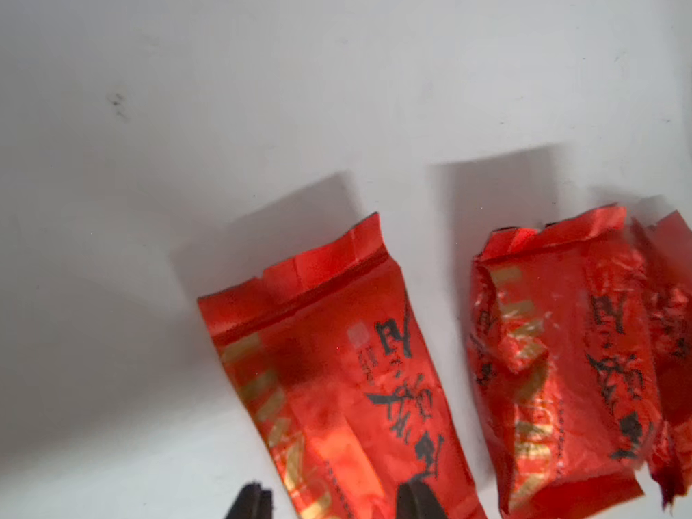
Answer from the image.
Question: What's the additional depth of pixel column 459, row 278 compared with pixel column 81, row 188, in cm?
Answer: Pixel column 459, row 278 sits 4.7 centimetres further back.

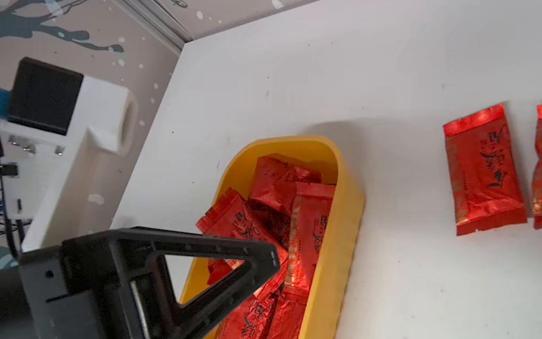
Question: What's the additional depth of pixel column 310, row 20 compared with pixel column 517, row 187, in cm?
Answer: Pixel column 310, row 20 sits 30.0 centimetres further back.

